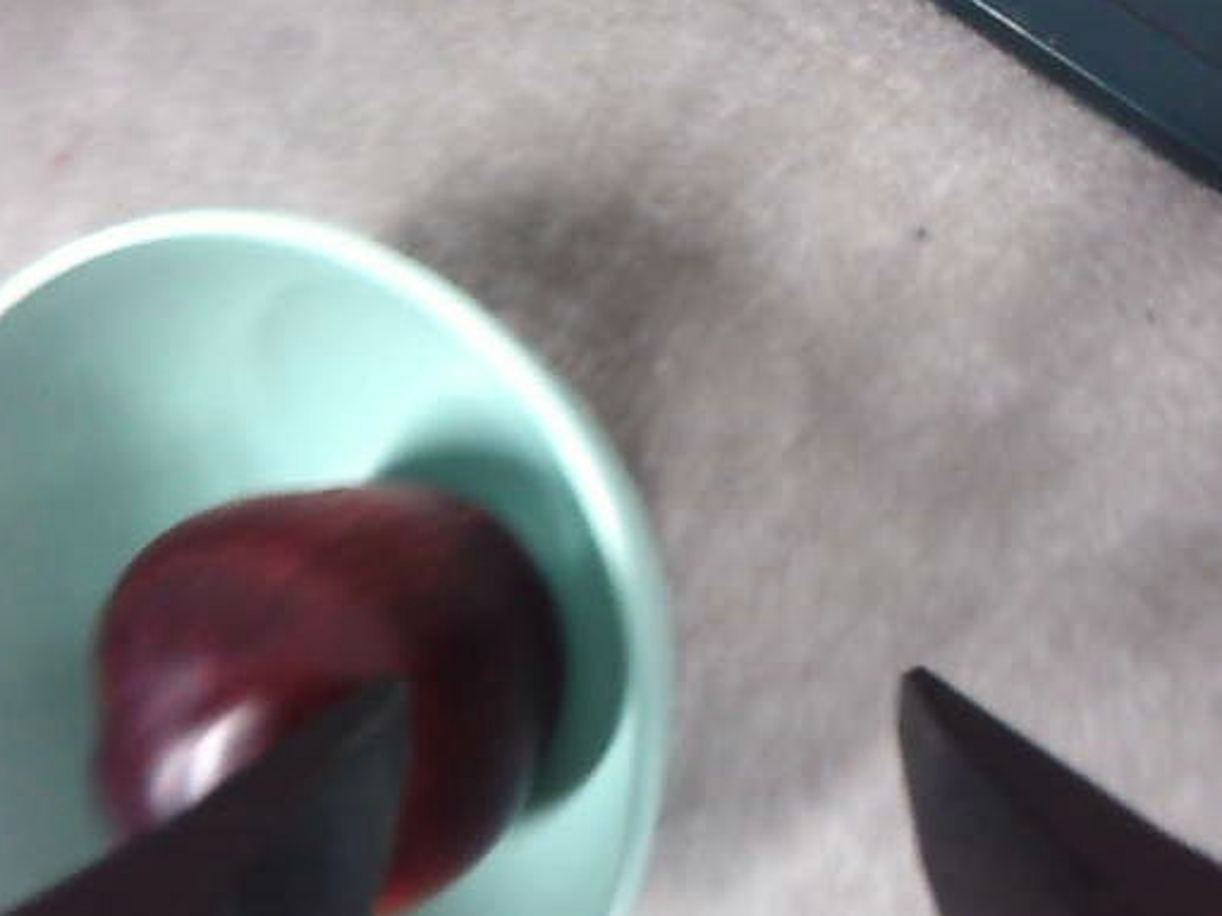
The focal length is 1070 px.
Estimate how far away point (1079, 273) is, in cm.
15.7
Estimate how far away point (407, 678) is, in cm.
13.8
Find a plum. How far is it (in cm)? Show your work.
Position in the image: (259, 608)
Edge pixels: (107, 605), (543, 748)
Span in pixels = √((543 − 107)² + (748 − 605)²) = 459 px
Actual span ≈ 6.3 cm
Depth = focal length × actual span / span in pixels = 1070 × 6.3 / 459 = 14.7 cm
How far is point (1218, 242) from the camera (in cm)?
15.2
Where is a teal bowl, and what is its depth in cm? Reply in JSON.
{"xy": [185, 362], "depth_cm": 15.7}
